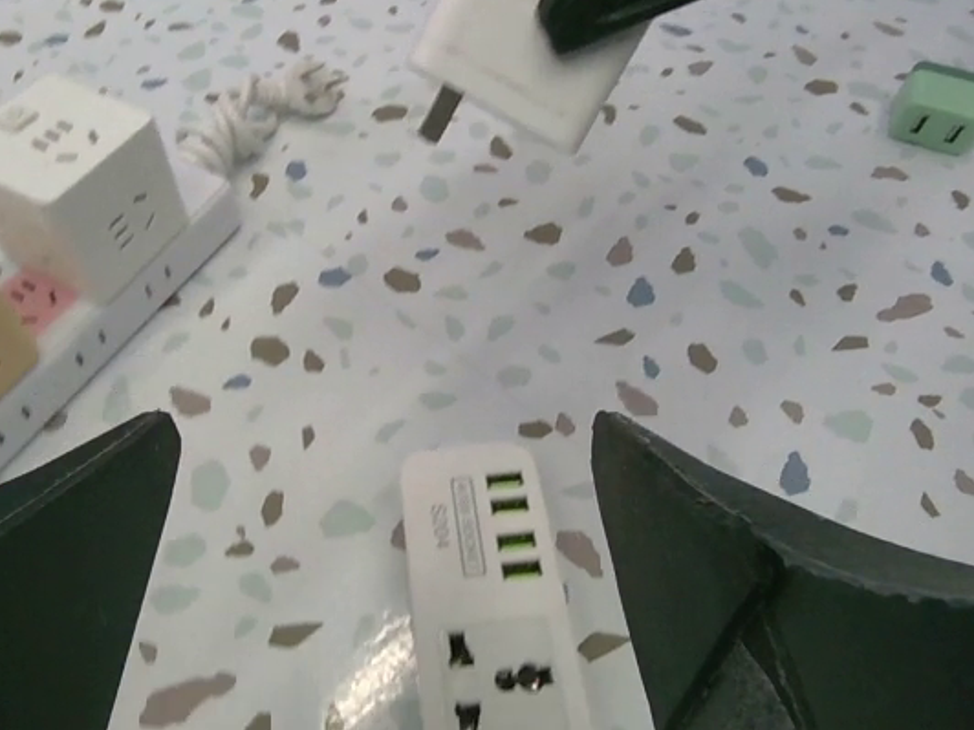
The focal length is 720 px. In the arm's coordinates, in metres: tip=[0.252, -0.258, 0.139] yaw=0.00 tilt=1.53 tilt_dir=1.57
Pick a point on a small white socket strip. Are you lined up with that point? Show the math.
Small white socket strip: at (493, 599)
Spot straight below the gripper: (405, 595)
Error right in the picture ≈ 0.028 m
Error up in the picture ≈ -0.002 m
Picture right, in the arm's axes = (cos(yaw), sin(yaw)) = (cos(0.00), sin(0.00)) = (1.000, 0.000)
Picture up, in the arm's axes = (-sin(yaw), cos(yaw)) = (0.000, 1.000)
Move = error right × picture right + error up × picture up = 0.028 × (1.000, 0.000) + (-0.002) × (0.000, 1.000) = (0.028, -0.002) m
Target = tip + move = (0.252, -0.258) + (0.028, -0.002) = (0.280, -0.260) m
Length of the move = √(0.028² + (-0.002)²) = 0.028 m
Lined up (within 0.02 m)? 0.028 ≥ 0.02, so no
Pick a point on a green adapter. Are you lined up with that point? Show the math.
Green adapter: at (938, 105)
Spot straight below the gripper: (405, 595)
Error right in the picture ≈ 0.292 m
Error up in the picture ≈ 0.256 m
Picture right, in the arm's axes = (cos(yaw), sin(yaw)) = (cos(0.00), sin(0.00)) = (1.000, 0.000)
Picture up, in the arm's axes = (-sin(yaw), cos(yaw)) = (0.000, 1.000)
Move = error right × picture right + error up × picture up = 0.292 × (1.000, 0.000) + 0.256 × (0.000, 1.000) = (0.292, 0.256) m
Target = tip + move = (0.252, -0.258) + (0.292, 0.256) = (0.544, -0.002) m
Length of the move = √(0.292² + 0.256²) = 0.388 m
Lined up (within 0.02 m)? 0.388 ≥ 0.02, so no
